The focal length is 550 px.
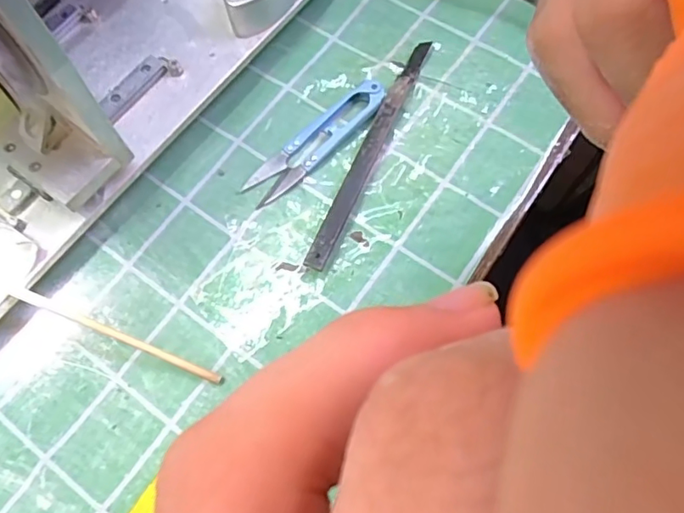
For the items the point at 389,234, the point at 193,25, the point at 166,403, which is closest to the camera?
the point at 166,403

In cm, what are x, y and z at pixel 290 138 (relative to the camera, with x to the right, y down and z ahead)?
(-3.1, -7.0, 32.7)

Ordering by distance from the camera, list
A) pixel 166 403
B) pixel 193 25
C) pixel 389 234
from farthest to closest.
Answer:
1. pixel 193 25
2. pixel 389 234
3. pixel 166 403

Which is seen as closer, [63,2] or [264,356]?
[264,356]

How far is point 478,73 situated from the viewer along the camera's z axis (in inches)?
13.31

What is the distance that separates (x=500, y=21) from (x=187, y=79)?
20.1 cm

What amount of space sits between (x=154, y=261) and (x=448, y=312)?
0.856ft

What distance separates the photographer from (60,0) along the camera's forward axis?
342mm

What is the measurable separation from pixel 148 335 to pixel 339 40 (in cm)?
21.8

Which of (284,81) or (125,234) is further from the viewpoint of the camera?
(284,81)

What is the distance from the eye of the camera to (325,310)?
0.946 feet

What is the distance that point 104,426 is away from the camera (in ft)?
0.892

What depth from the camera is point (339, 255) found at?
0.300 metres

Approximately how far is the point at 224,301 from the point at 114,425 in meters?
0.081

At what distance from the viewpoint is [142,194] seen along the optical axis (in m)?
0.318

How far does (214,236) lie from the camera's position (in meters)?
0.308

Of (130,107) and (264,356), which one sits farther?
(130,107)

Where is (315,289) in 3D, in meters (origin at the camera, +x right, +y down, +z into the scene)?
(-0.014, 0.018, 0.293)

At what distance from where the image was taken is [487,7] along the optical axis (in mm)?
358

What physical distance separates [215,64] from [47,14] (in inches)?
4.50

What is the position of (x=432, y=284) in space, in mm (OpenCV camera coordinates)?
(49, 15, 293)

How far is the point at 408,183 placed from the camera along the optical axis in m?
0.315

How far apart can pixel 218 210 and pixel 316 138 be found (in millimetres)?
73
